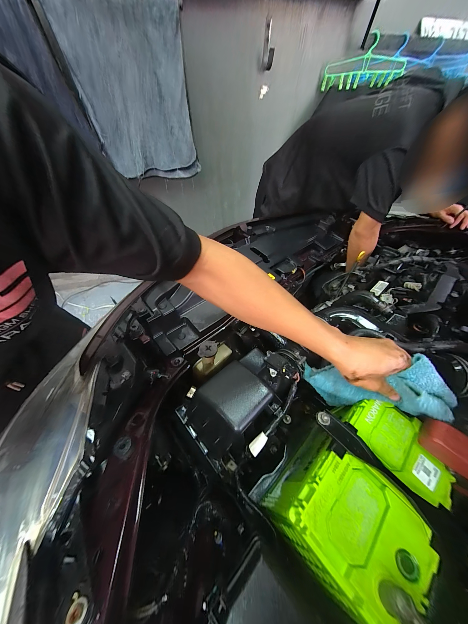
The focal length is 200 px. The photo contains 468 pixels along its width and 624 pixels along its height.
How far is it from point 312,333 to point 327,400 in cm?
16.7

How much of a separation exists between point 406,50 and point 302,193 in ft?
3.557

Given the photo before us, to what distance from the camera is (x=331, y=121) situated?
706 mm

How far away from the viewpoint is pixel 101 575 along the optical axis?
0.194 m

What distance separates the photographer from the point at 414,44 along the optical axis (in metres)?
1.037

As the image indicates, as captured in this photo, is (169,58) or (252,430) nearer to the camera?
(252,430)

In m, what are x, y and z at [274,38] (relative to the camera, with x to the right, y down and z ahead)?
(0.215, -1.443, 1.056)

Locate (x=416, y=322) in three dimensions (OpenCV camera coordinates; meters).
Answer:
(0.404, 0.023, 0.442)

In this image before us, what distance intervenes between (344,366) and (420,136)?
77.2cm

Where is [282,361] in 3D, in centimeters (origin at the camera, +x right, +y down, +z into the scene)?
(8.7, 8.8, 35.6)

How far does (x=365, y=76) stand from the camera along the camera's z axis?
1.083 metres

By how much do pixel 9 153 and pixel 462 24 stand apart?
7.544 feet

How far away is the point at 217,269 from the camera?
0.839ft

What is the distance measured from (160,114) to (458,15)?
175.3 cm

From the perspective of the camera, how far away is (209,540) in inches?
13.54

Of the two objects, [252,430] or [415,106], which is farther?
[415,106]

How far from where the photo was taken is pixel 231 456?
338mm

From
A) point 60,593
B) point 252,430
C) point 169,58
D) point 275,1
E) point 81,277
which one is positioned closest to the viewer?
point 60,593

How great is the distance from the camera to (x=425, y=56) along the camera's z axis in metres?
1.080

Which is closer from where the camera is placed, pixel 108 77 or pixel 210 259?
pixel 210 259

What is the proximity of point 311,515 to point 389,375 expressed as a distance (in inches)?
7.87

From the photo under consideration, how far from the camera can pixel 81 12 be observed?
24.64 inches

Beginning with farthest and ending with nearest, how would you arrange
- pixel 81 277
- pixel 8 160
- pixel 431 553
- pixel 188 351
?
pixel 81 277 → pixel 188 351 → pixel 431 553 → pixel 8 160
